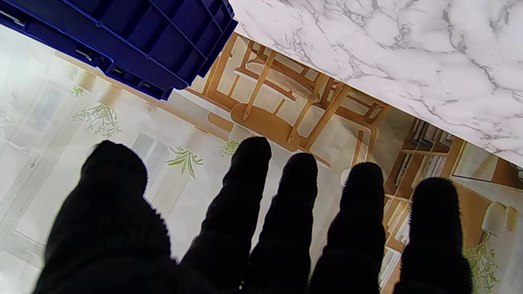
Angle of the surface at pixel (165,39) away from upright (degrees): 4 degrees
